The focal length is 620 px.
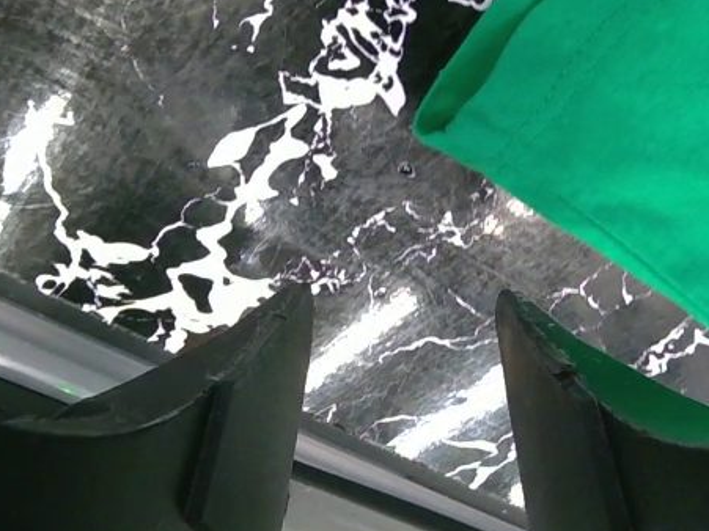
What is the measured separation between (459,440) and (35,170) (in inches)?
6.72

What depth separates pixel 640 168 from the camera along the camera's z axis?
0.14 meters

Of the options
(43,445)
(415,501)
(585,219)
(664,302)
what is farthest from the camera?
(415,501)

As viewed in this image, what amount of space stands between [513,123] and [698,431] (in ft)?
0.27

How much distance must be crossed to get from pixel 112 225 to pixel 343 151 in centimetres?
7.0

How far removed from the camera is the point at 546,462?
10.2cm

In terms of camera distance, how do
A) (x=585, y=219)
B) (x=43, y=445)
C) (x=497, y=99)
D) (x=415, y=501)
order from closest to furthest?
(x=43, y=445) → (x=497, y=99) → (x=585, y=219) → (x=415, y=501)

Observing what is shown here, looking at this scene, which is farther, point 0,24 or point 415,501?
point 415,501

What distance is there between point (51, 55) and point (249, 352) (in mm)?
87

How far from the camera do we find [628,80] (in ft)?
0.41

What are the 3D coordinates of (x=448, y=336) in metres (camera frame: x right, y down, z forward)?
(0.030, 0.023, 0.196)

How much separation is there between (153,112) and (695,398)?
198 millimetres

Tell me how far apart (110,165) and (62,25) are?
37 millimetres

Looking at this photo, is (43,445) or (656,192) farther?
(656,192)

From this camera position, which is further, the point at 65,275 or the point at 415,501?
the point at 415,501

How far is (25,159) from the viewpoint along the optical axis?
0.16 meters

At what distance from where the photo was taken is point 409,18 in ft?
0.41

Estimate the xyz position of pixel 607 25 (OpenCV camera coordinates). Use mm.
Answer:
(52, -49, 119)

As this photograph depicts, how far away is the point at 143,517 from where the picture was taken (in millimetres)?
63

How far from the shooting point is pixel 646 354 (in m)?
0.19

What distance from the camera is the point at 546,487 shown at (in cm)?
10.2

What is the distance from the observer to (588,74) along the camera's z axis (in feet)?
0.41

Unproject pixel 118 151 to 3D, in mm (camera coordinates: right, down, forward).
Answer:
(-58, -29, 157)
